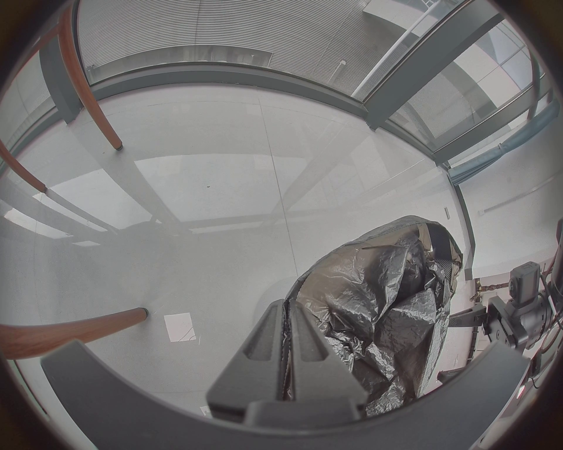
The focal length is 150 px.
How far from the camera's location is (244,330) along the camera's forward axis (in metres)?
0.270

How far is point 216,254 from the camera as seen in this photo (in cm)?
29.6

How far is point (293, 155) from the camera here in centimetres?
43.9

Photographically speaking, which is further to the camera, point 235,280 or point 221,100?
point 221,100

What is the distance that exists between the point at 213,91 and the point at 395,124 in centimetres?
119.6

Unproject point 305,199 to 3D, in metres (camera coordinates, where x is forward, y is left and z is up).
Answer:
(0.407, -0.066, 0.069)

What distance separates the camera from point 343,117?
0.637 metres

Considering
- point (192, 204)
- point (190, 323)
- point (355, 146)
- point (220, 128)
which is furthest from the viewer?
point (355, 146)

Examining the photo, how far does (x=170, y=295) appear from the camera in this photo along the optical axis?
0.794 feet

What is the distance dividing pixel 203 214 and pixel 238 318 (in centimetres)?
23.1

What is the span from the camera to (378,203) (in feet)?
1.709

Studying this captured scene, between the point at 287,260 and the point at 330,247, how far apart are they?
12.9 centimetres

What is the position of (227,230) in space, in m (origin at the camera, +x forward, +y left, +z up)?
(0.317, 0.115, -0.011)

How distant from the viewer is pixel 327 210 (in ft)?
1.388

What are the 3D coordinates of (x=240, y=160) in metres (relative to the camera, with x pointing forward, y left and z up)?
(0.374, 0.108, 0.170)

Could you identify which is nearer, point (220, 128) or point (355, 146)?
point (220, 128)

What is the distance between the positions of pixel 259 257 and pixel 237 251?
0.049 metres

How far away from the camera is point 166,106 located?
1.115 ft

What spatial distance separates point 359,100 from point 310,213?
0.854 m

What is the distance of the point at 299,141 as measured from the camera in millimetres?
468

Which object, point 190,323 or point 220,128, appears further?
point 220,128

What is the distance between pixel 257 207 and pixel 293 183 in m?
0.127

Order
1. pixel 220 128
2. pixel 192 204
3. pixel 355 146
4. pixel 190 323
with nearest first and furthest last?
pixel 190 323, pixel 192 204, pixel 220 128, pixel 355 146
